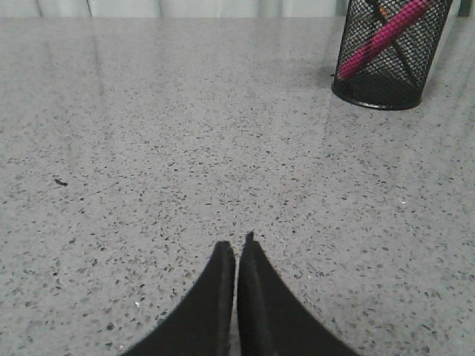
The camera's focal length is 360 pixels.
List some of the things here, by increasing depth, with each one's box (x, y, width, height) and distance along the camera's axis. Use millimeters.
pink marker: [338, 0, 95, 80]; 271 mm
black mesh pen holder: [332, 0, 120, 110]; 293 mm

